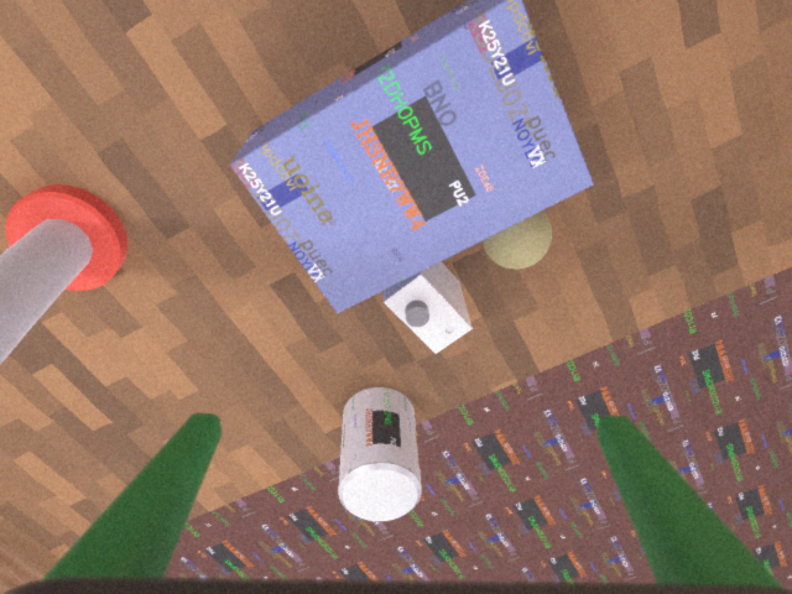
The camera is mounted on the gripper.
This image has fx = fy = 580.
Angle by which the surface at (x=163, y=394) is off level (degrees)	0
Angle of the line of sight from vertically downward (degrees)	30
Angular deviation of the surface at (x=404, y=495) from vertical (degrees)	90
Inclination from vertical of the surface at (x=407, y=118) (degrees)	90
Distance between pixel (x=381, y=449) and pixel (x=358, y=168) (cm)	25.3
